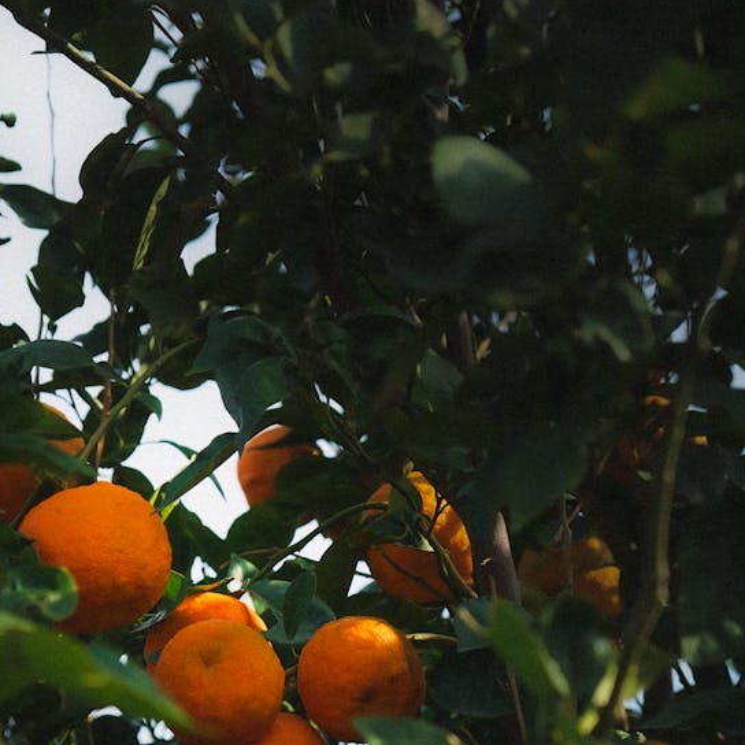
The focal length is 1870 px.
[INFO] camera depth of the ripe mandarin orange at pixel (103, 552): 98 centimeters
[INFO] depth of the green leaf at pixel (56, 668): 76 centimeters
[INFO] shallower of the surface at (108, 737) and the surface at (482, 182): the surface at (482, 182)
[INFO] range the green leaf at pixel (56, 668) to the ripe mandarin orange at pixel (103, 552): 23 centimeters
[INFO] the surface at (155, 199) distance from the tree branch at pixel (91, 66): 9 centimeters
